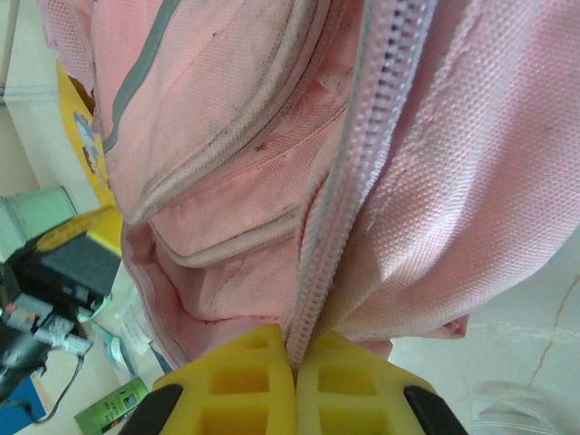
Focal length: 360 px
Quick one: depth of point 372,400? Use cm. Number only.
5.9

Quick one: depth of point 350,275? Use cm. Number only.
7.3

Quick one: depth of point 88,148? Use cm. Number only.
42.1

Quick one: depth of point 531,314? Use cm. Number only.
15.6

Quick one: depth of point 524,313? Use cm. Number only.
15.8

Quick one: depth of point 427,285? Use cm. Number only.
8.7

